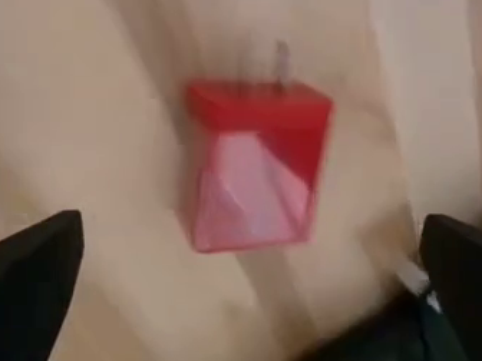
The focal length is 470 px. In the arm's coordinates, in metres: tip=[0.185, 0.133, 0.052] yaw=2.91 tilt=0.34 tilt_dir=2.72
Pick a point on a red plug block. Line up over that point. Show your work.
Red plug block: at (253, 172)
Going straight down, the gripper lands at: (177, 129)
Offset right in the image ≈ 0.019 m
Offset up in the image ≈ -0.008 m
Image right, in the arm's axes = (cos(yaw), sin(yaw)) = (cos(2.91), sin(2.91)) = (-0.973, 0.230)
Image up, in the arm's axes = (-sin(yaw), cos(yaw)) = (-0.230, -0.973)
Move = offset right * image right + offset up * image up = 0.019 * (-0.973, 0.230) + (-0.008) * (-0.230, -0.973) = (-0.017, 0.012) m
New position = tip + move = (0.185, 0.133) + (-0.017, 0.012) = (0.168, 0.145) m
Distance to move = sqrt((-0.017)^2 + 0.012^2) = 0.021 m
Lined up to begin with (within 0.02 m)? 0.021 >= 0.02, so no
